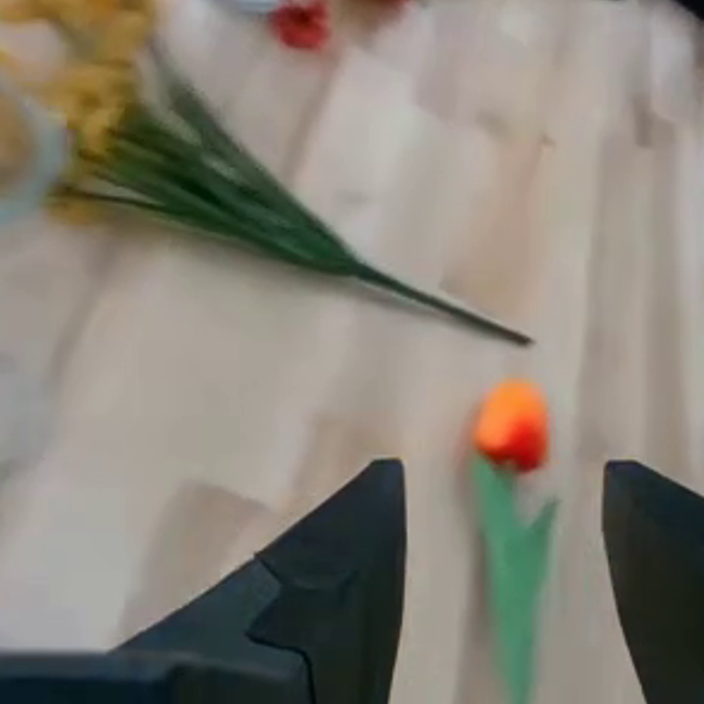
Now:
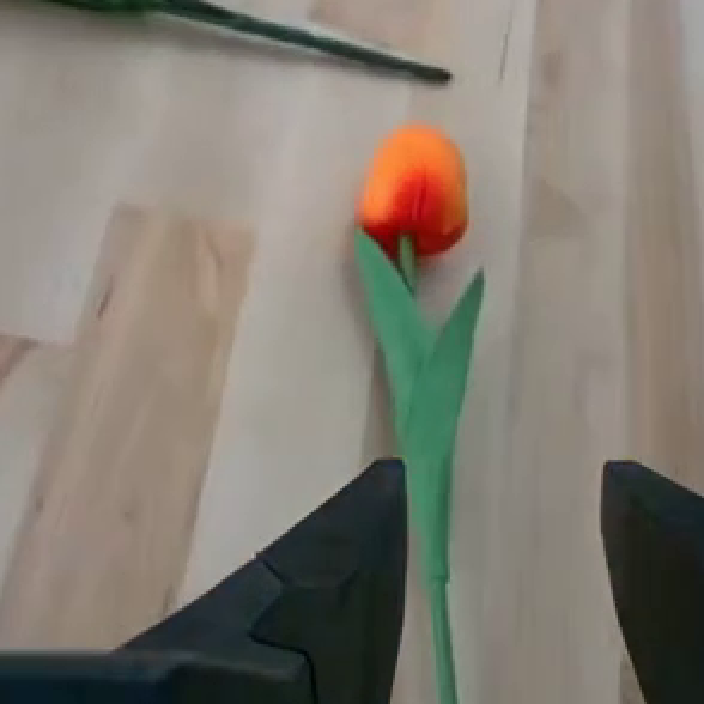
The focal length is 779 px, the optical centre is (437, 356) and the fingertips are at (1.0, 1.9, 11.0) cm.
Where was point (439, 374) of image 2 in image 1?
[525, 557]
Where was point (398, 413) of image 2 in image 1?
[496, 585]
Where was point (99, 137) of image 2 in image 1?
[304, 362]
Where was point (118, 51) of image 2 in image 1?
[319, 299]
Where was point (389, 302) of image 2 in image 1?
[496, 505]
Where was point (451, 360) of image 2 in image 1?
[535, 546]
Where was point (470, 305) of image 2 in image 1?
[550, 513]
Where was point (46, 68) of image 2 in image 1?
[273, 307]
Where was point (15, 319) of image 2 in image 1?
[246, 489]
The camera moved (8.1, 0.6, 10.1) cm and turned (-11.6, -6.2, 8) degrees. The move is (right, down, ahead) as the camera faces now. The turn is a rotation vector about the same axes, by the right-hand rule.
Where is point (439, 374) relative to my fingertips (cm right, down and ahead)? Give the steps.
Match in image 1: (525, 557)
Lens distortion: small
Corrected for the turn = (525, 557) rotated by (11.6, 6.2, -8) degrees = (624, 378)
Disparity in x = 624 - 439 = 185 px
Pixels from centre = 624 - 437 = 187 px
Depth = (focal length * move right - pixels from centre * move ahead) / disparity = (779 * 8.1 - 187 * 10.1) / 185 = (6309.9 - 1888.7) / 185 = 4421.2 / 185 = 23.9 cm
Right of the camera = (x - centre x) * depth / focal length = (439 - 437) * 23.9 / 779 = 0.1 cm
Down from the camera = (y - centre y) * depth / focal length = (374 - 356) * 23.9 / 779 = 0.6 cm
From the fingertips = (right, down, depth) - fingertips = (0.1, 0.6, 23.9) - (1.0, 1.9, 11.0) = (-0.9, -1.3, 12.9) cm
Is that point where the fingertips would close? no
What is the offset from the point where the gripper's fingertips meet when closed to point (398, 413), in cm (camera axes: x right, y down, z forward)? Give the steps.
Match in image 1: (496, 585)
Lens distortion: small
Corrected for the turn = (496, 585) rotated by (11.6, 6.2, -8) degrees = (598, 408)
Disparity in x = 598 - 398 = 200 px
Pixels from centre = 598 - 437 = 161 px
Depth = (focal length * move right - pixels from centre * move ahead) / disparity = (779 * 8.1 - 161 * 10.1) / 200 = (6309.9 - 1626.1) / 200 = 4683.8 / 200 = 23.4 cm
Right of the camera = (x - centre x) * depth / focal length = (398 - 437) * 23.4 / 779 = -1.2 cm
Down from the camera = (y - centre y) * depth / focal length = (413 - 356) * 23.4 / 779 = 1.7 cm
From the fingertips = (right, down, depth) - fingertips = (-1.2, 1.7, 23.4) - (1.0, 1.9, 11.0) = (-2.2, -0.2, 12.4) cm
Is that point where the fingertips would close? no
